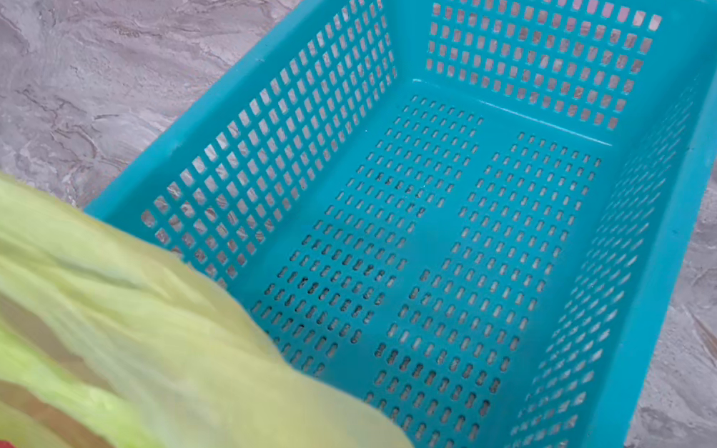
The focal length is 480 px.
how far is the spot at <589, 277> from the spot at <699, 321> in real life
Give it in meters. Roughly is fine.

My estimate is 0.09 meters.

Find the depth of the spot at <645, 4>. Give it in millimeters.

It's roughly 335 millimeters from the lens.

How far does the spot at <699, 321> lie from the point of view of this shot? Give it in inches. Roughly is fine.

The depth is 12 inches.

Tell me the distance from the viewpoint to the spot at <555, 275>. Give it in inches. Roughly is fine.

It's about 13 inches away.

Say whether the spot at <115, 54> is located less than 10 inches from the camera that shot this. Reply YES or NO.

NO.

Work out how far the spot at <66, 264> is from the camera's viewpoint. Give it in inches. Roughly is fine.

The camera is 4 inches from the spot at <66, 264>.

